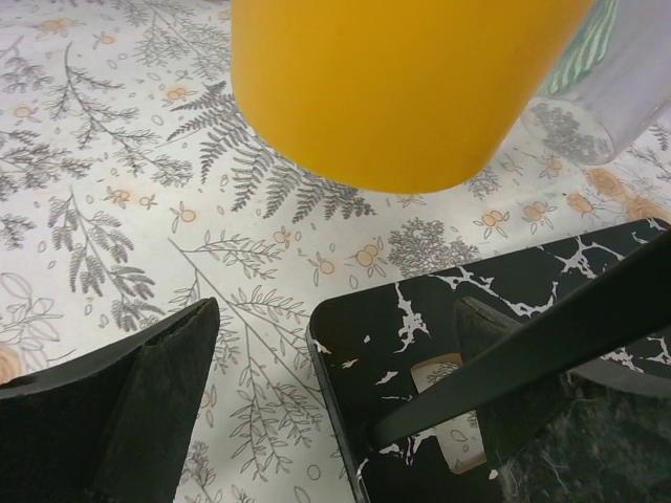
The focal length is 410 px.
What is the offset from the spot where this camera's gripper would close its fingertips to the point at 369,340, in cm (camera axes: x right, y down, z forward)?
(1.5, 2.2, 5.1)

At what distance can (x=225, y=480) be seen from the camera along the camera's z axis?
0.589 ft

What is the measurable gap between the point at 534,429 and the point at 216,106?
282 millimetres

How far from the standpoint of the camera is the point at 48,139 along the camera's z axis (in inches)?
10.02

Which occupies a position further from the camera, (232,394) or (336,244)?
(336,244)

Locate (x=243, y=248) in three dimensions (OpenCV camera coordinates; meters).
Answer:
(-0.055, -0.004, 0.239)

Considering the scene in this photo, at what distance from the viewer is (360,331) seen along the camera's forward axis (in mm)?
202

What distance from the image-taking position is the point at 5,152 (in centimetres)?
24.5

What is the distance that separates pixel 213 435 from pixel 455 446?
4.37 inches

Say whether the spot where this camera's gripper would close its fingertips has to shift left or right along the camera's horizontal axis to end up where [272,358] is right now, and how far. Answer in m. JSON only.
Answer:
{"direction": "left", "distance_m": 0.034}

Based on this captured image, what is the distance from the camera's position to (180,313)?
126mm

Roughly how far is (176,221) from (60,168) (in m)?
0.081

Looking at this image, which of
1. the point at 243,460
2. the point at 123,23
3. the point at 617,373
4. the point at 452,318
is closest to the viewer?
the point at 617,373

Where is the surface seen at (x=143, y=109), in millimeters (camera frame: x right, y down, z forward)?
(-135, -101, 279)

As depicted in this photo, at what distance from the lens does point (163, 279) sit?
0.727ft

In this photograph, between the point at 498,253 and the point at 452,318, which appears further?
the point at 498,253

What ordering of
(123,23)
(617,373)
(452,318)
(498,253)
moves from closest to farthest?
(617,373), (452,318), (498,253), (123,23)

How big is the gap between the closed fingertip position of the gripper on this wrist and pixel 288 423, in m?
0.080

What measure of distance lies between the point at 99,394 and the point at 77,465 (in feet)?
0.039

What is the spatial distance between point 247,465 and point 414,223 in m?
0.169

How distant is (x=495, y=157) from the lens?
313mm

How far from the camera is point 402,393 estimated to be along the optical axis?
190 millimetres

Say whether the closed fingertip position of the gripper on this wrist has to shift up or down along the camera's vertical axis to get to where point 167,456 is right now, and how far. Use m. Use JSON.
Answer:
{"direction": "down", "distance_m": 0.034}

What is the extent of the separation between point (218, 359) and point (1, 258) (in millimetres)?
127

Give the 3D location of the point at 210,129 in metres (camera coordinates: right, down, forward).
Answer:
(-0.089, -0.087, 0.281)

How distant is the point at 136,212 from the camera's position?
0.239 metres
